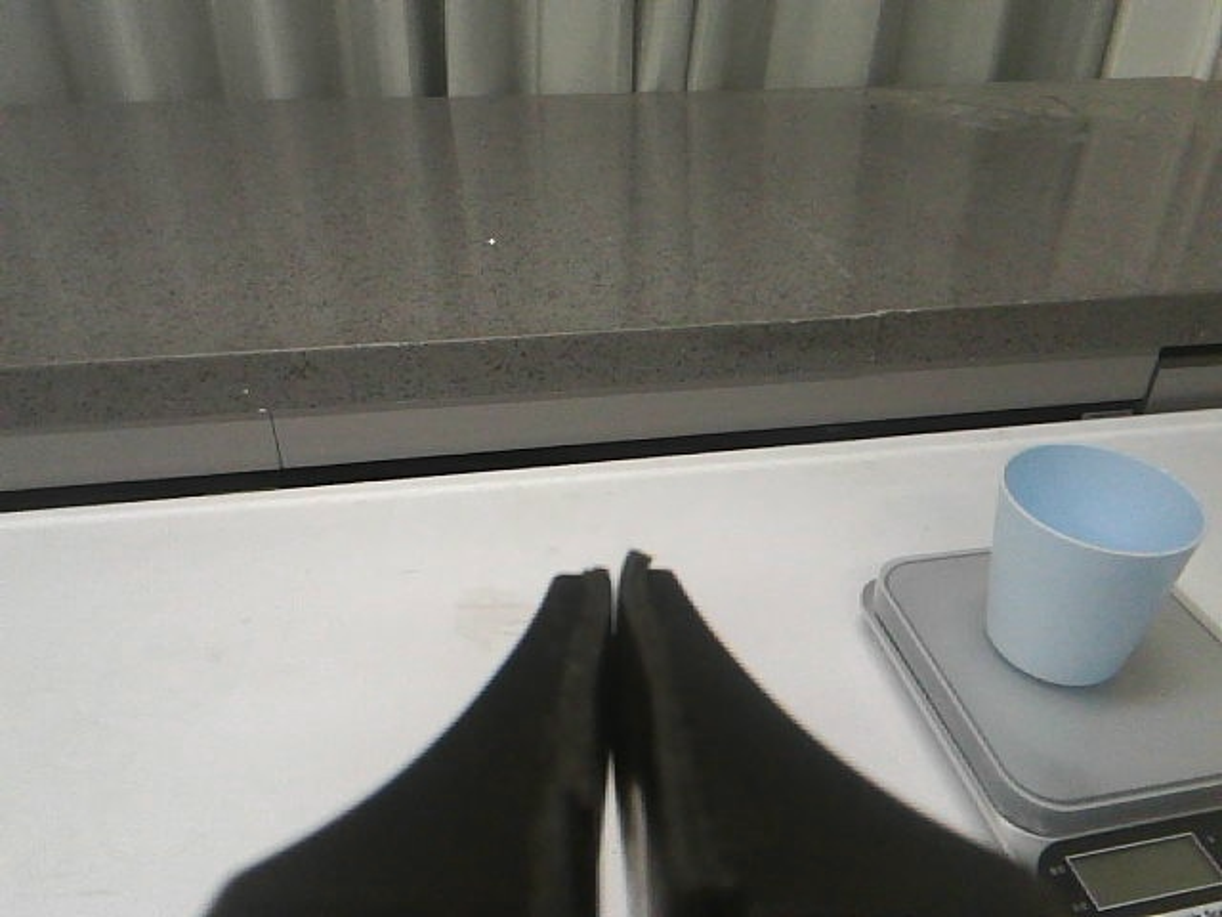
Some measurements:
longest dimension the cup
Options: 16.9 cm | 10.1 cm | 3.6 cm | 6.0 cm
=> 10.1 cm
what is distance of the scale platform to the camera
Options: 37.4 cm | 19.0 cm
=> 37.4 cm
